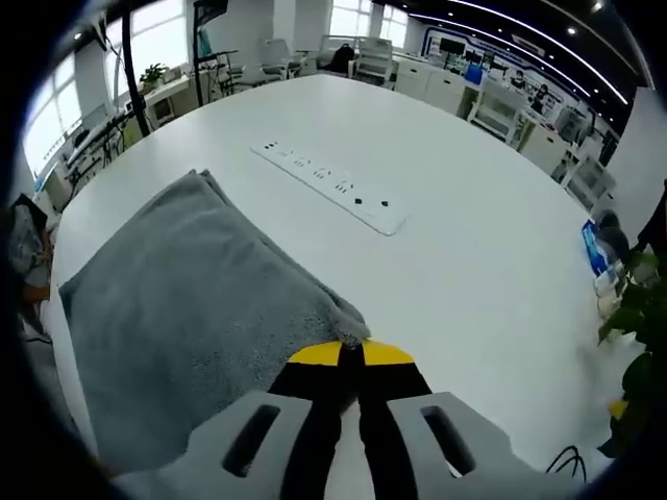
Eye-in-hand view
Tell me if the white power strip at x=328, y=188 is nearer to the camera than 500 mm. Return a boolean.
true

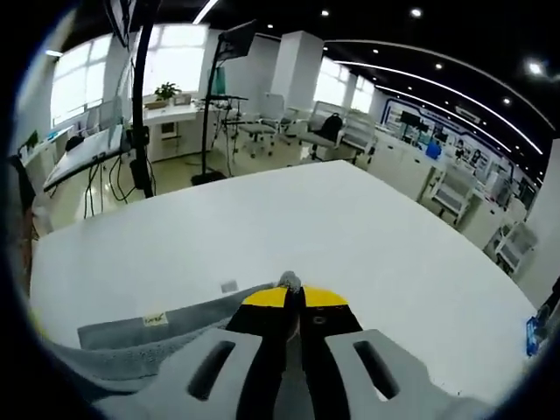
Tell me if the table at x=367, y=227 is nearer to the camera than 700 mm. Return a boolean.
true

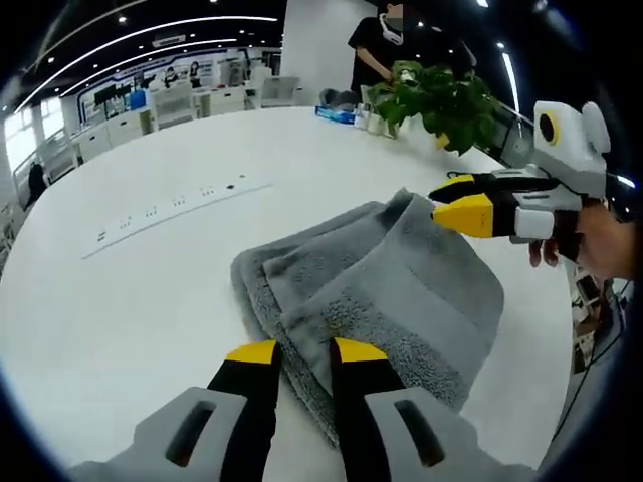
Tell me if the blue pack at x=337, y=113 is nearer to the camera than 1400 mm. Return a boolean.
true

